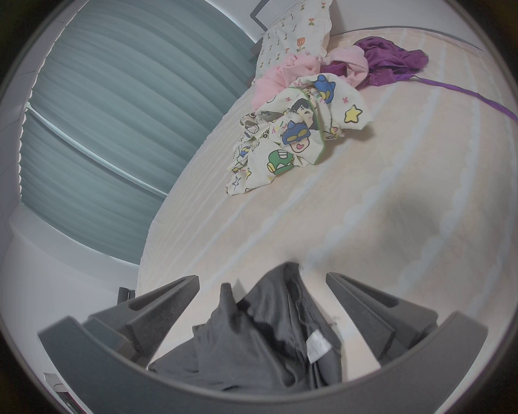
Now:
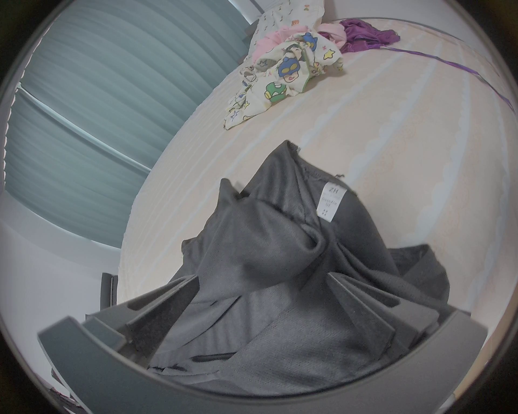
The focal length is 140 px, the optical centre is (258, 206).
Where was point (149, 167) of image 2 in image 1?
[165, 192]
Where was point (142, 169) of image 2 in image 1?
[157, 194]
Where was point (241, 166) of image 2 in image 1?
[242, 264]
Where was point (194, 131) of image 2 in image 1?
[202, 172]
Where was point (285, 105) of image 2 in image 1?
[292, 184]
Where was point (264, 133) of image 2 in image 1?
[267, 226]
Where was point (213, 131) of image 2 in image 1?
[218, 186]
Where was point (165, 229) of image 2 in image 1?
hidden
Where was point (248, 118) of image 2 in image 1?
[251, 189]
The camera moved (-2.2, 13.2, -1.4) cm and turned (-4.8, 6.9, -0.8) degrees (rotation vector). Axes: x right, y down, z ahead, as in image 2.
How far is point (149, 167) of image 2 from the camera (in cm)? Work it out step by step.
Match in image 1: (165, 192)
Lens distortion: too large to triangulate
Depth by eye ≈ 125.4 cm
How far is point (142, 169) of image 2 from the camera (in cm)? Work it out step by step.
Match in image 1: (157, 194)
Lens distortion: too large to triangulate
Depth by eye ≈ 122.2 cm
